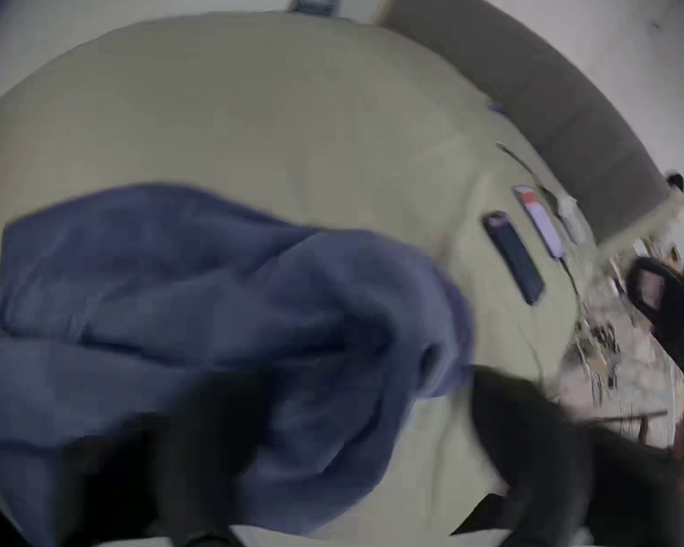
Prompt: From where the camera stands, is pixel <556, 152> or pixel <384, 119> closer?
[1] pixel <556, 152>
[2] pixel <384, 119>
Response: [2]

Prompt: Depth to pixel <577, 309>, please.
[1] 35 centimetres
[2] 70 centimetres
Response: [1]

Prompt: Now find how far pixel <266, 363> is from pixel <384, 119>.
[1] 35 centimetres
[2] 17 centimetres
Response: [1]

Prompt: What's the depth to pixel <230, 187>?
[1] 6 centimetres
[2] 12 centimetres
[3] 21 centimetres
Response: [3]

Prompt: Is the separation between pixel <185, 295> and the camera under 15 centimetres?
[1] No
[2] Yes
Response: [2]

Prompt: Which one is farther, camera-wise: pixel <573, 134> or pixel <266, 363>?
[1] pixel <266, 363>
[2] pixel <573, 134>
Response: [2]

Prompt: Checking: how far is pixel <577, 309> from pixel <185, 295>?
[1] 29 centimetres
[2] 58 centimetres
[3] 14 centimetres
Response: [2]

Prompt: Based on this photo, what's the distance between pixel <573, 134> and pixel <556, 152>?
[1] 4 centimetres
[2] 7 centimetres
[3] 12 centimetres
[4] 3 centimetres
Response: [2]

